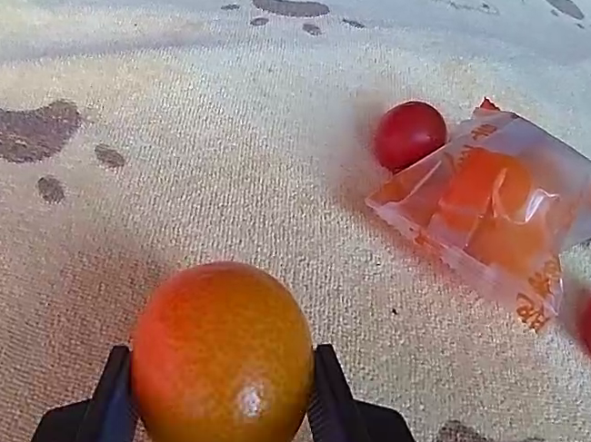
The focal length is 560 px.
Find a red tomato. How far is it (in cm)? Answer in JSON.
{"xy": [411, 128], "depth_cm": 20.3}
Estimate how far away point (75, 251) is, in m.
0.169
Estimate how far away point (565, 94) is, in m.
0.278
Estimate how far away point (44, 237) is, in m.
0.171
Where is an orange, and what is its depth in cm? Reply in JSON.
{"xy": [219, 346], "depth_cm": 10.1}
